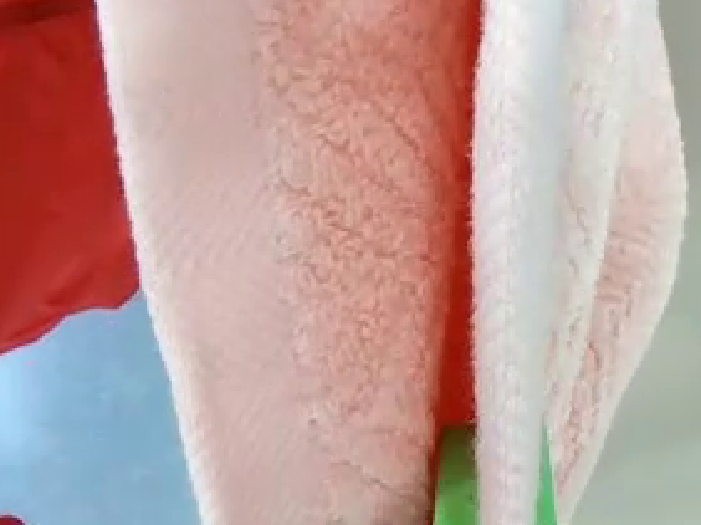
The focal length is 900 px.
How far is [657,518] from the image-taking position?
1.719 ft

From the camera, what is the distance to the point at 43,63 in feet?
1.591

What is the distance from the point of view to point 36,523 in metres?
2.143

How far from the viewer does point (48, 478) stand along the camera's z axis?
81.35 inches

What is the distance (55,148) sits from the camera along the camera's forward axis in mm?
508

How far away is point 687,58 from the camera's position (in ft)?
1.458

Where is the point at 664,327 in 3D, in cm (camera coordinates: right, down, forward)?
(17.8, 3.8, 49.0)

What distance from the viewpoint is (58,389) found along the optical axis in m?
1.958

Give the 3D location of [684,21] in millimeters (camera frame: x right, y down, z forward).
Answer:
(174, -128, 440)

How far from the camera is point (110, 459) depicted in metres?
1.953

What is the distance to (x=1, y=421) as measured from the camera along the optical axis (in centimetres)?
208.1
